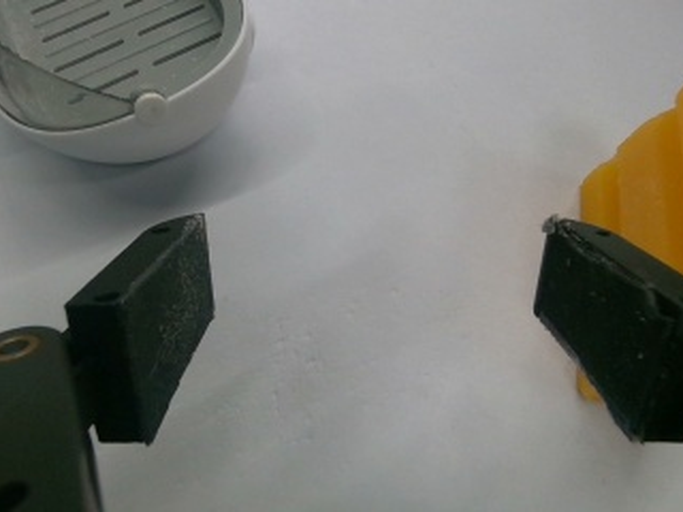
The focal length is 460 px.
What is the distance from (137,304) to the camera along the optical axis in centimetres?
7.6

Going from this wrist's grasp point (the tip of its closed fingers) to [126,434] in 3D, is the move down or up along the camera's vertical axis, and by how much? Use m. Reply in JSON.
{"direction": "down", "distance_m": 0.034}

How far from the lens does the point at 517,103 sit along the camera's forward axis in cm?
24.0

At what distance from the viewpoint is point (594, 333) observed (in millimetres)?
87

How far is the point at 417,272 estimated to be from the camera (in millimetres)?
180

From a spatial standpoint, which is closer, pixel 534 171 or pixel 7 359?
pixel 7 359

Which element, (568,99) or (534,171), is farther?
(568,99)

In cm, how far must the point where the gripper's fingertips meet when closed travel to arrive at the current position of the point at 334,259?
7.0

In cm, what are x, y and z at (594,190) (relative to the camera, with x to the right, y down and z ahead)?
(11.3, -2.9, 20.5)

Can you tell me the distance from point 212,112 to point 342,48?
107 millimetres

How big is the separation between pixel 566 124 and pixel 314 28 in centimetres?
14.0

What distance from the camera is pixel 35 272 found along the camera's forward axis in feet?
0.508

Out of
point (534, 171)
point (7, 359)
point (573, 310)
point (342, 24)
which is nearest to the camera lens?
point (7, 359)

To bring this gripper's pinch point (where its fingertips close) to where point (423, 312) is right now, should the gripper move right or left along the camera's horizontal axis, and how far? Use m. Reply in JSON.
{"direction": "right", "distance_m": 0.025}

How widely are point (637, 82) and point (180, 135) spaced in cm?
26.0

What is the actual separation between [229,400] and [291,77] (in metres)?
0.149

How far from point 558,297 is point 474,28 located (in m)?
0.219

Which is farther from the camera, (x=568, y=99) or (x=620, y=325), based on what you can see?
(x=568, y=99)

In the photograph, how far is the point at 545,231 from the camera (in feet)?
0.658

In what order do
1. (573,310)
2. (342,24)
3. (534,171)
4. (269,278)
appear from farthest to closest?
(342,24) → (534,171) → (269,278) → (573,310)

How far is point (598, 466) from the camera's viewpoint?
15.6 cm

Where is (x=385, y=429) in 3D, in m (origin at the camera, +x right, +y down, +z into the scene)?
(0.014, 0.056, 0.150)

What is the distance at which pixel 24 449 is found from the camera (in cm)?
5.4

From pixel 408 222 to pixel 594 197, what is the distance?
8.6 centimetres

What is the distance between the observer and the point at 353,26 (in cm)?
24.6

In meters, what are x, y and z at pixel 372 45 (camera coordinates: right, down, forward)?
(0.016, -0.110, 0.241)

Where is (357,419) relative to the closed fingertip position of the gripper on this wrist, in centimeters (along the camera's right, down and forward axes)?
(-0.1, 5.7, 4.2)
